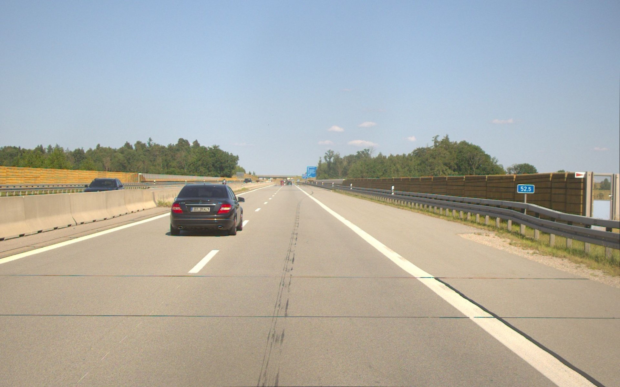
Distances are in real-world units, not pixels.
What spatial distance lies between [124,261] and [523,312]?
9035 mm

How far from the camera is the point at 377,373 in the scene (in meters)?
8.64

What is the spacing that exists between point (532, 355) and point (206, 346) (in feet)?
9.40

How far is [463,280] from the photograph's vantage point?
54.2 feet

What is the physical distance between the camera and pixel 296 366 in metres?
8.86

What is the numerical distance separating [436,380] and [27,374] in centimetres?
309

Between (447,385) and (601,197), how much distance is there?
24.7 metres

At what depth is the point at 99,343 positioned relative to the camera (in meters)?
9.98

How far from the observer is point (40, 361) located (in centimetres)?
902

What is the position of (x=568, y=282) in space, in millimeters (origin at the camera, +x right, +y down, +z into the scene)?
(3889, 1371, 16514)

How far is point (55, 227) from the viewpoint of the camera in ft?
99.8

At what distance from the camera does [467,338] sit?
10.5 metres

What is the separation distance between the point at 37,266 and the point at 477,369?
1101cm

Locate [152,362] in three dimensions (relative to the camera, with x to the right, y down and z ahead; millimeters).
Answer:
(-1261, 1401, 8987)

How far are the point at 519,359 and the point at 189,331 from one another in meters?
3.30

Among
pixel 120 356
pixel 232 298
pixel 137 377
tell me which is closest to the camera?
pixel 137 377

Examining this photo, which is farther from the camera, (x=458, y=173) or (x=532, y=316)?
(x=458, y=173)

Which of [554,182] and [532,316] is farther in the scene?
[554,182]

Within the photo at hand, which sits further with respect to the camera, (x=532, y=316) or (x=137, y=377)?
(x=532, y=316)

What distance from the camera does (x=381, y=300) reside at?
13.8 meters

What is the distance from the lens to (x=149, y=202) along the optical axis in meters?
51.1

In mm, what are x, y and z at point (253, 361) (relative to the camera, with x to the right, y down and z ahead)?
(-450, 1417, 9178)

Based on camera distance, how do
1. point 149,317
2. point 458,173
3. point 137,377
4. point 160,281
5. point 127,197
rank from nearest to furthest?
point 137,377 → point 149,317 → point 160,281 → point 127,197 → point 458,173
